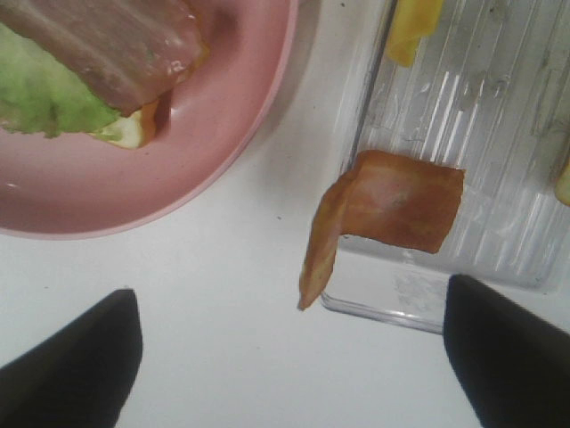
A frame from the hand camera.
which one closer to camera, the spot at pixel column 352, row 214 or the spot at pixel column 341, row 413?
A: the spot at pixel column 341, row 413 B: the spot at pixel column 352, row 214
B
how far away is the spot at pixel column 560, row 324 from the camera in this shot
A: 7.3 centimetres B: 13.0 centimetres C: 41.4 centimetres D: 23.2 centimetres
D
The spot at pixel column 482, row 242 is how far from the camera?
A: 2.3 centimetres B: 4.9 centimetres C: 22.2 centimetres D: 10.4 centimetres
C
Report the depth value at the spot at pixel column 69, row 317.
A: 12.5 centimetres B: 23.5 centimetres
B
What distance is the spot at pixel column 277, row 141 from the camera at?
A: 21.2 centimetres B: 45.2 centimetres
A
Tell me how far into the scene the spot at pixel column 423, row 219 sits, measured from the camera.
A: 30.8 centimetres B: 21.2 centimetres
B
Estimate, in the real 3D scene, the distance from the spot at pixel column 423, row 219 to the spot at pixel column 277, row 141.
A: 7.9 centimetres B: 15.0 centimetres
A
